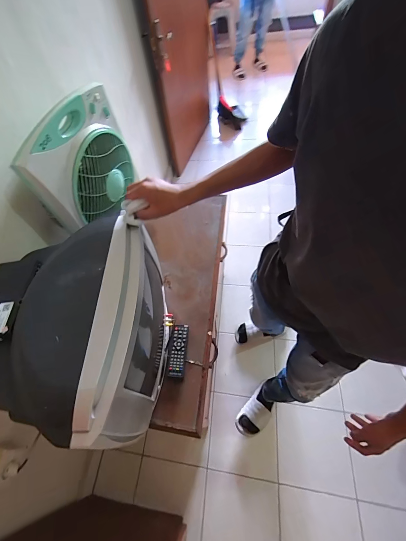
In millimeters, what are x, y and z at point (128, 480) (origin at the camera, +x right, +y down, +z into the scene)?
(-330, 897, 1170)

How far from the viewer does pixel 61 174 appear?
610 mm

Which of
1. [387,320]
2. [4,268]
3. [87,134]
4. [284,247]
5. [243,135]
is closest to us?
[387,320]

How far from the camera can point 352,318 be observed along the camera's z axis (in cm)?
36.3

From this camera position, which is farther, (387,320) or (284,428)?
(284,428)

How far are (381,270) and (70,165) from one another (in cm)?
68.8

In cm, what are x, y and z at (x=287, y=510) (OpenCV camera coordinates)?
(33.8, 97.5, 116.4)

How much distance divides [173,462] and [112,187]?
1.217 metres

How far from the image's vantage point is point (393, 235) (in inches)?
12.19

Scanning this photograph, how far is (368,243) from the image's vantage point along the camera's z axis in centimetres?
32.0

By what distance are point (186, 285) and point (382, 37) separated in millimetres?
732

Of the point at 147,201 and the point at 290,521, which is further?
the point at 290,521

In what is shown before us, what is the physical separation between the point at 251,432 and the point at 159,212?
1135 millimetres

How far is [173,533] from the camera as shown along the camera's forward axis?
1092 mm

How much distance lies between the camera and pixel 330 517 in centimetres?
115.6

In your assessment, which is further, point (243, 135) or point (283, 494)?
point (243, 135)

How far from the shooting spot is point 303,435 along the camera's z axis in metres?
1.263

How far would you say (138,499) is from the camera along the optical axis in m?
1.160

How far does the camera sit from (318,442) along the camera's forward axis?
1.248 metres

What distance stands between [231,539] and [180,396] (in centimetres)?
85.6

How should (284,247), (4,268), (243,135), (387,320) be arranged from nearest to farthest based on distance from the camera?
(387,320) < (284,247) < (4,268) < (243,135)

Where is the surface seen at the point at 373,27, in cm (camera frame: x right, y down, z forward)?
(14.4, -20.7, 21.1)

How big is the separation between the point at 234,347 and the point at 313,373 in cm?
75.5
